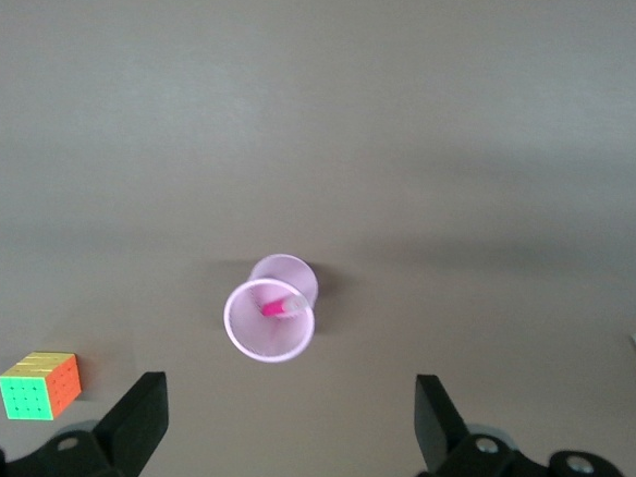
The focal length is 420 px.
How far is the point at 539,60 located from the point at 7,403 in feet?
2.379

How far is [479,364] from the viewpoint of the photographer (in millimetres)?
518

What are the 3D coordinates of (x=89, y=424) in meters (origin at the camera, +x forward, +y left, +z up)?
(0.580, 0.317, -0.258)

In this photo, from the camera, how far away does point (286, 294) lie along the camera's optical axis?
19.75 inches

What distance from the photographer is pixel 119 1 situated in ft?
1.459

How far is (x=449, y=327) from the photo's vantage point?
20.06 inches

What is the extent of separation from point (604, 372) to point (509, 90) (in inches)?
14.16

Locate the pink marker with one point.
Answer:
(277, 307)

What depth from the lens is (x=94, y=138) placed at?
19.02 inches

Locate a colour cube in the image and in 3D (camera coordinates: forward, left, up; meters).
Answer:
(38, 384), at (0.503, 0.337, -0.176)

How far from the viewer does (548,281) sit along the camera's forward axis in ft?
1.598

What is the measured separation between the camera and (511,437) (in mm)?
541

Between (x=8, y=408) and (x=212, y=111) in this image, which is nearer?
(x=212, y=111)

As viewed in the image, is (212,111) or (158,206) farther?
(158,206)

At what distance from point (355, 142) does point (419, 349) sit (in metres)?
0.262

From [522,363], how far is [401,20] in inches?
16.53

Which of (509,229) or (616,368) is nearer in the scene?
(509,229)

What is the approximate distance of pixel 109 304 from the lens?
0.535m

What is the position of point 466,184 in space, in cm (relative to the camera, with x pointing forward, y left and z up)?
(46.6, -16.4, 6.0)
